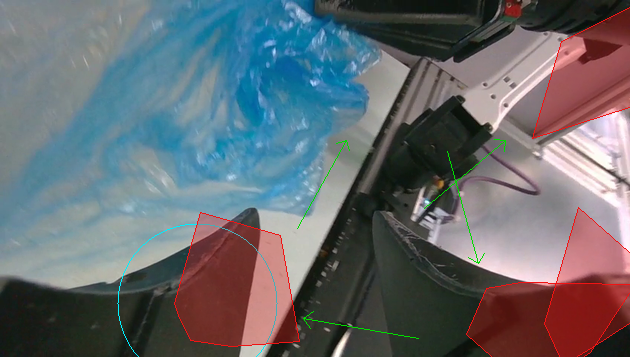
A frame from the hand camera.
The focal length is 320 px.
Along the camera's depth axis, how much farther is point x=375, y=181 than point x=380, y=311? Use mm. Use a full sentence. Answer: From the camera, point x=375, y=181 is more distant than point x=380, y=311 by 83 millimeters.
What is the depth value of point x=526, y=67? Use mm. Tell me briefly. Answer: Point x=526, y=67 sits 378 millimeters from the camera.
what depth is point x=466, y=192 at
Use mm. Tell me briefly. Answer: The camera is separated from point x=466, y=192 by 525 millimeters.
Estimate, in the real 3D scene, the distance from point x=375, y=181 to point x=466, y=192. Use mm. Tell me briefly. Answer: distance from point x=375, y=181 to point x=466, y=192 is roughly 172 millimeters
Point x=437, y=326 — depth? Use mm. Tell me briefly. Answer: Point x=437, y=326 lies at roughly 68 millimeters from the camera.
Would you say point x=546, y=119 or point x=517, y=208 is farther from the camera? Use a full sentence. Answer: Between point x=546, y=119 and point x=517, y=208, the more distant from the lens is point x=546, y=119.
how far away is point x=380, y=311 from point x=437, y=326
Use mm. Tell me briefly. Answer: distance from point x=437, y=326 to point x=380, y=311 is roughly 344 millimeters
